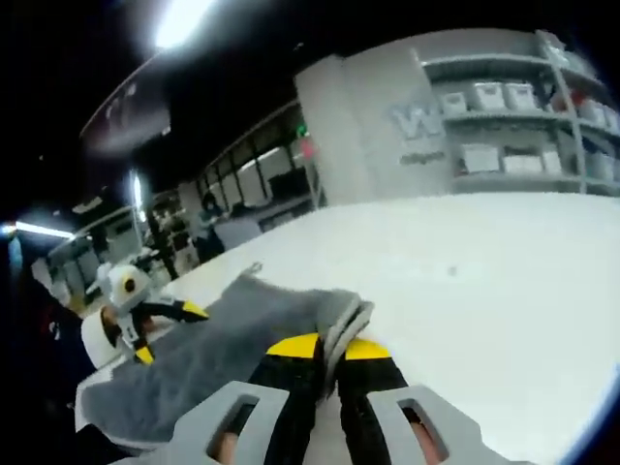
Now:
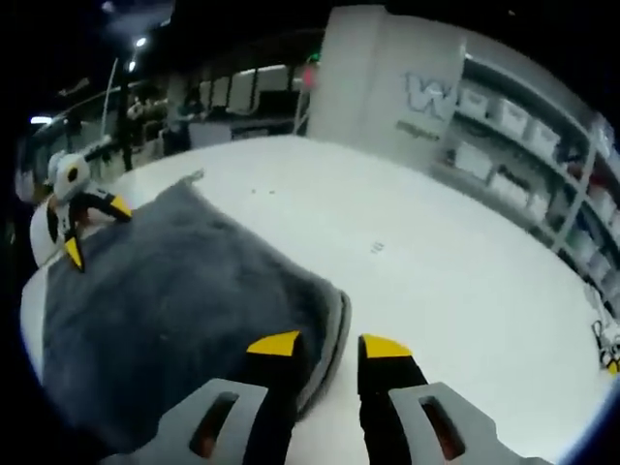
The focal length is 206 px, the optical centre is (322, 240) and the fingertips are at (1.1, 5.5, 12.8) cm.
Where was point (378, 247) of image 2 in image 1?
[451, 271]
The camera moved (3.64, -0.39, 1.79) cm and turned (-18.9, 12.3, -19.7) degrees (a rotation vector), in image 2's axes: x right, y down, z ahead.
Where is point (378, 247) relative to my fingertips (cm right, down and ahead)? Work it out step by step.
Match in image 1: (451, 271)
Lens distortion: too large to triangulate
Estimated depth ≈ 26.5 cm
Right of the camera = (x - centre x) · depth / focal length = (378 - 322) · 26.5 / 206 = 7.2 cm
Down from the camera = (y - centre y) · depth / focal length = (247 - 240) · 26.5 / 206 = 0.9 cm
Offset = (right, down, depth) - fingertips = (7.2, 0.9, 26.5) - (1.1, 5.5, 12.8) = (6.1, -4.6, 13.7) cm
Between the fingers? no
